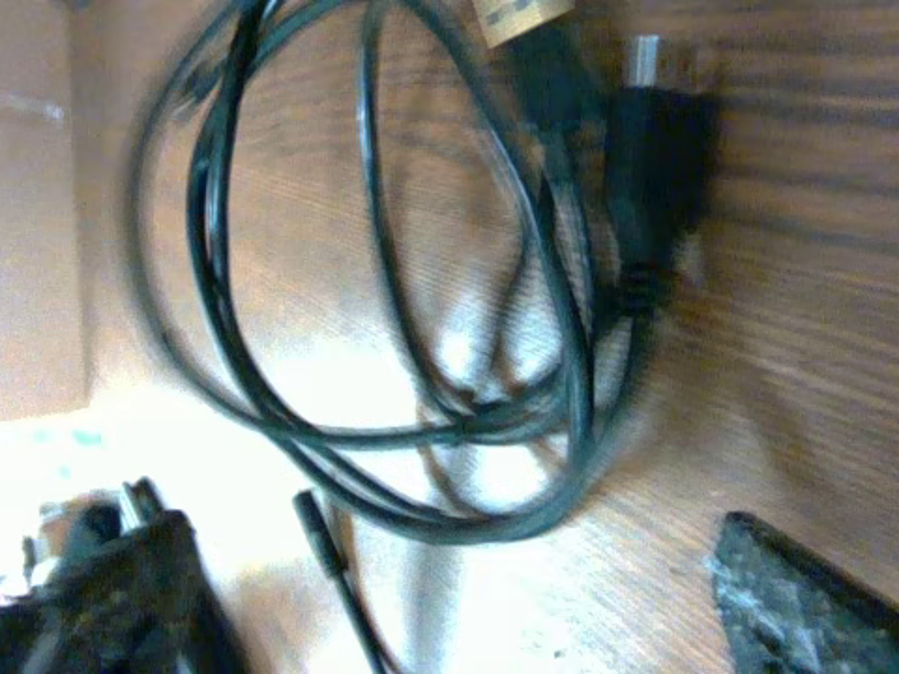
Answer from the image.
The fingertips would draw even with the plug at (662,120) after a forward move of 1.9 in.
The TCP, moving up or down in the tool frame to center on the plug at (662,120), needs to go 2.4 in up.
